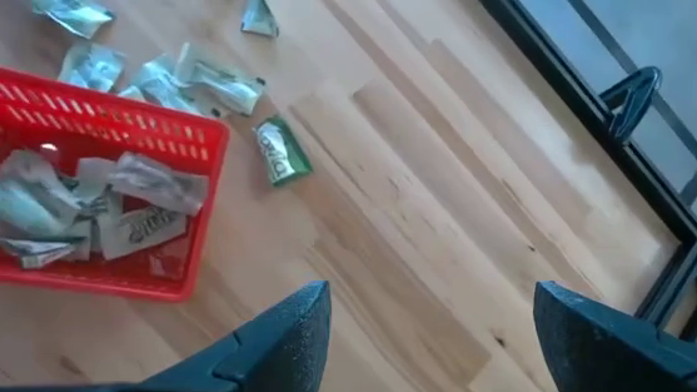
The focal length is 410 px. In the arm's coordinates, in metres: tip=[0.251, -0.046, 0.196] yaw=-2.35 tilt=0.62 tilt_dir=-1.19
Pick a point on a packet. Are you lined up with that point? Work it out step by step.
Packet: at (94, 63)
Going straight down, the gripper lands at: (337, 306)
Gap right in the image ≈ -0.179 m
Gap up in the image ≈ 0.167 m
Image right, in the arm's axes = (cos(yaw), sin(yaw)) = (cos(-2.35), sin(-2.35)) = (-0.703, -0.711)
Image up, in the arm's axes = (-sin(yaw), cos(yaw)) = (0.711, -0.703)
Move = gap right × image right + gap up × image up = -0.179 × (-0.703, -0.711) + 0.167 × (0.711, -0.703) = (0.245, 0.010) m
New position = tip + move = (0.251, -0.046) + (0.245, 0.010) = (0.496, -0.036) m
Distance to move = √(0.245² + 0.010²) = 0.245 m
Lined up (within 0.02 m)? 0.245 ≥ 0.02, so no
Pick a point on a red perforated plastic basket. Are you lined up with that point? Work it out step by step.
Red perforated plastic basket: at (96, 124)
Going straight down, the gripper lands at: (337, 306)
Gap right in the image ≈ -0.162 m
Gap up in the image ≈ 0.113 m
Image right, in the arm's axes = (cos(yaw), sin(yaw)) = (cos(-2.35), sin(-2.35)) = (-0.703, -0.711)
Image up, in the arm's axes = (-sin(yaw), cos(yaw)) = (0.711, -0.703)
Move = gap right × image right + gap up × image up = -0.162 × (-0.703, -0.711) + 0.113 × (0.711, -0.703) = (0.194, 0.036) m
New position = tip + move = (0.251, -0.046) + (0.194, 0.036) = (0.445, -0.010) m
Distance to move = √(0.194² + 0.036²) = 0.197 m
Lined up (within 0.02 m)? 0.197 ≥ 0.02, so no
